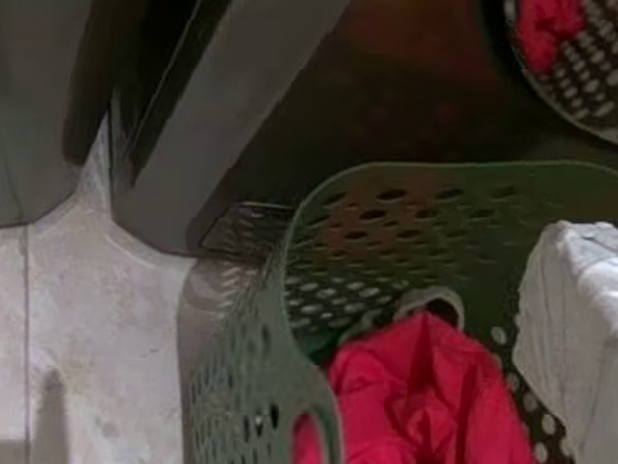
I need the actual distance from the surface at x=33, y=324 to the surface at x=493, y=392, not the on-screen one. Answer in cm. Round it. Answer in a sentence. The straight-line distance between the surface at x=33, y=324 and the surface at x=493, y=392 is 38 cm.
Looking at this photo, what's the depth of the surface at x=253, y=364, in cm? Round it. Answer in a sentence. From the lens, the surface at x=253, y=364 is about 62 cm away.
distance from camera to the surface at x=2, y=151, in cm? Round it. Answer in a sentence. From the lens, the surface at x=2, y=151 is about 71 cm away.
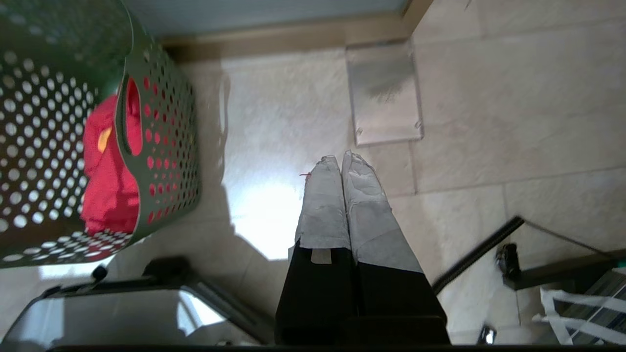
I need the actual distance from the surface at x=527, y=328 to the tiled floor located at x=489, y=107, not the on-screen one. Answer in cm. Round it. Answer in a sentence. The straight-line distance between the surface at x=527, y=328 and the tiled floor located at x=489, y=107 is 54 cm.
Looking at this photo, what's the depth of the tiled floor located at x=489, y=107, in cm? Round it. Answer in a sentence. From the lens, the tiled floor located at x=489, y=107 is about 75 cm away.
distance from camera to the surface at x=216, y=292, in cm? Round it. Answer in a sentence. From the lens, the surface at x=216, y=292 is about 55 cm away.
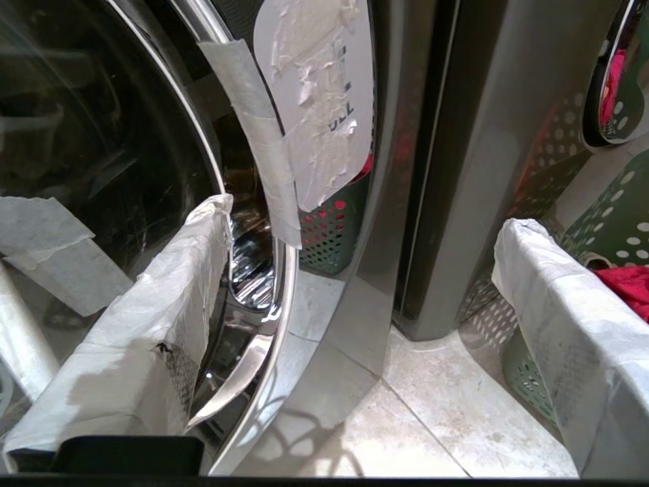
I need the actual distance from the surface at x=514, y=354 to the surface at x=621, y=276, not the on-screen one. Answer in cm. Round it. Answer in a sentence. The straight-line distance between the surface at x=514, y=354 and the surface at x=621, y=276 is 17 cm.
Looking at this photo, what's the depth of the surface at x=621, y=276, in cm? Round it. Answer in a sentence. From the lens, the surface at x=621, y=276 is about 56 cm away.
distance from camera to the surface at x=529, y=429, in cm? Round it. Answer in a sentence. From the lens, the surface at x=529, y=429 is about 66 cm away.
